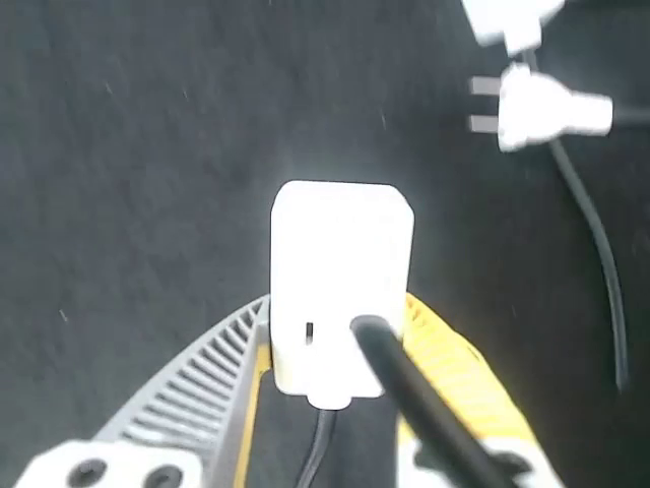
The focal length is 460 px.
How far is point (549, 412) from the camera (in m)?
0.178
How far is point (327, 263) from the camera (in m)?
0.104
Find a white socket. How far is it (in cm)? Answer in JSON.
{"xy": [340, 264], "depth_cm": 10.4}
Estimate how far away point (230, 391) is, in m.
0.092
